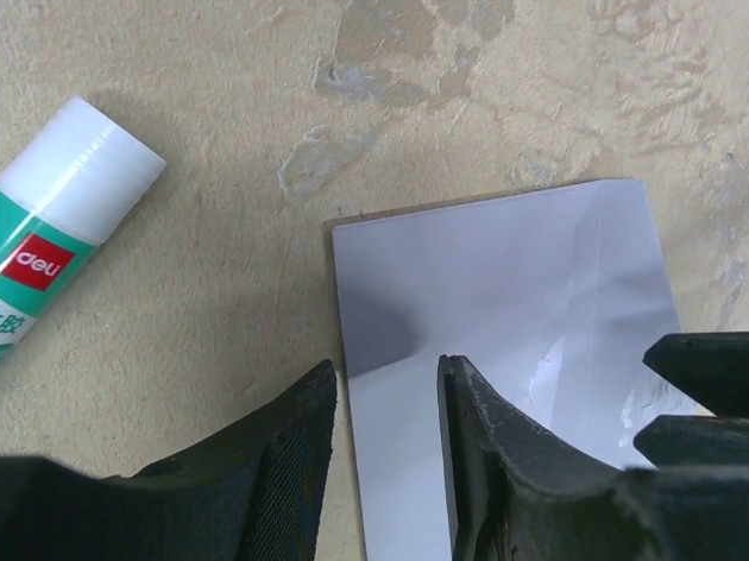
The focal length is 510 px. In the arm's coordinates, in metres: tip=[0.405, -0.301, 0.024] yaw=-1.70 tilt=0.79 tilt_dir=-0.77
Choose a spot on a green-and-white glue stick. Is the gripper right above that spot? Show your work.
Green-and-white glue stick: pixel (62, 197)
Where the gripper would land: (375, 351)
Offset right in the picture ≈ -0.072 m
Offset up in the picture ≈ 0.051 m
Picture right, in the arm's axes = (cos(yaw), sin(yaw)) = (cos(-1.70), sin(-1.70)) = (-0.129, -0.992)
Picture up, in the arm's axes = (-sin(yaw), cos(yaw)) = (0.992, -0.129)
Move = offset right · picture right + offset up · picture up = -0.072 · (-0.129, -0.992) + 0.051 · (0.992, -0.129) = (0.060, 0.065) m
Target = tip + move = (0.405, -0.301) + (0.060, 0.065) = (0.465, -0.236) m
Distance to move = √(0.060² + 0.065²) = 0.088 m
Lined up (within 0.02 m)? 0.088 ≥ 0.02, so no
